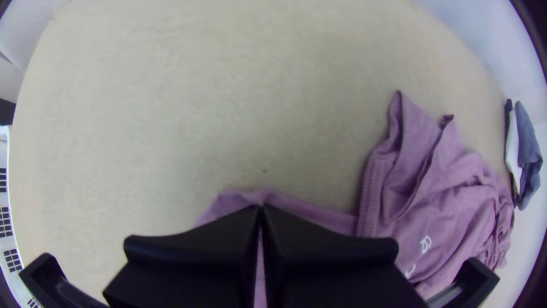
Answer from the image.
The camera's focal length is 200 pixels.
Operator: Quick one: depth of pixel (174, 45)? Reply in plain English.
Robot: That's 12.3 centimetres.
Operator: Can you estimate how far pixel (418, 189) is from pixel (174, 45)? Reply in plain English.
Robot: approx 22.6 centimetres
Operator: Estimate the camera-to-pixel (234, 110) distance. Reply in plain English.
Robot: Maybe 12.3 centimetres.
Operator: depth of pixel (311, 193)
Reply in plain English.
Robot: Close to 12.3 centimetres.
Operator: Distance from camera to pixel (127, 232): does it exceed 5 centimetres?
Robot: yes
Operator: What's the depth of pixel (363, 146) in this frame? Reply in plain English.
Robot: Estimated at 12.7 centimetres.
